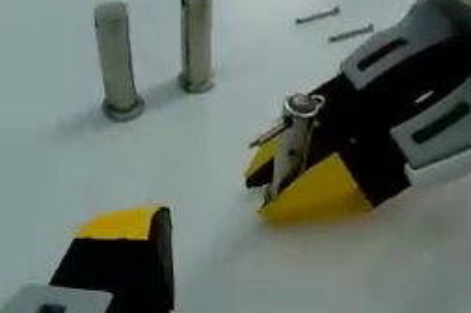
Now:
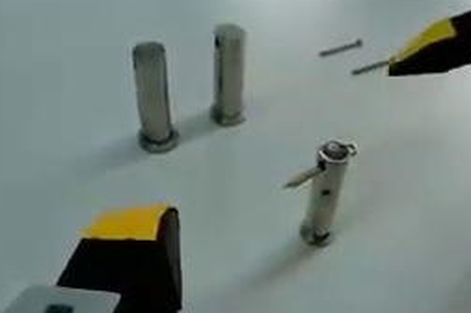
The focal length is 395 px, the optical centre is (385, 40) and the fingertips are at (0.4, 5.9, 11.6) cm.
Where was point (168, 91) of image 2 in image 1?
[131, 57]
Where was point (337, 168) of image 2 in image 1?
[305, 123]
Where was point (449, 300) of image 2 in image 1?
[432, 274]
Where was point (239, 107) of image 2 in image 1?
[207, 73]
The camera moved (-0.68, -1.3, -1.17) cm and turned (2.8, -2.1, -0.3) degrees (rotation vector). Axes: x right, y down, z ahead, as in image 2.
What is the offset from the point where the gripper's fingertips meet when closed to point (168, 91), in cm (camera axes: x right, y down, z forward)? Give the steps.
Match in image 1: (131, 57)
Lens distortion: too large to triangulate
Estimated depth ≈ 20.3 cm
Right of the camera ≈ -12.6 cm
Down from the camera ≈ 3.0 cm
From the fingertips = (right, down, depth) − fingertips = (-12.6, 3.0, 20.3) − (0.4, 5.9, 11.6) = (-13.0, -2.9, 8.7) cm
If I closed now, would that point be between the fingertips? no
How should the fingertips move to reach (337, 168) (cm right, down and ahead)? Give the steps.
Match in image 1: (305, 123)
Lens distortion: too large to triangulate
Estimated depth ≈ 16.0 cm
Right of the camera ≈ -2.0 cm
Down from the camera ≈ 5.4 cm
From the fingertips = (right, down, depth) − fingertips = (-2.0, 5.4, 16.0) − (0.4, 5.9, 11.6) = (-2.4, -0.5, 4.4) cm
If I closed now, would that point be between the fingertips? no
